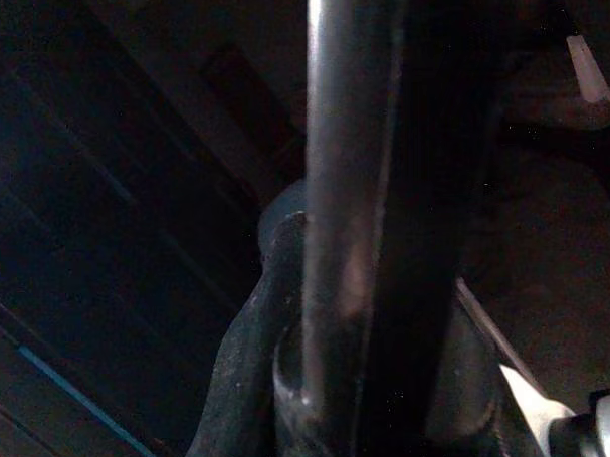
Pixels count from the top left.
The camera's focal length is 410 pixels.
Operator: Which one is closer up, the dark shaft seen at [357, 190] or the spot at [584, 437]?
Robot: dark shaft seen at [357, 190]
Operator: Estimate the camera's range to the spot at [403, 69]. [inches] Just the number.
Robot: 1.9
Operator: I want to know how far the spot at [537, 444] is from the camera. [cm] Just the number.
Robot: 6.4
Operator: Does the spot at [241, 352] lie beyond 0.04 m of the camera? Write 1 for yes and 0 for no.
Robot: 1
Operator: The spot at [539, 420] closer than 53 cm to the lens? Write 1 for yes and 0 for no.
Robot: 1
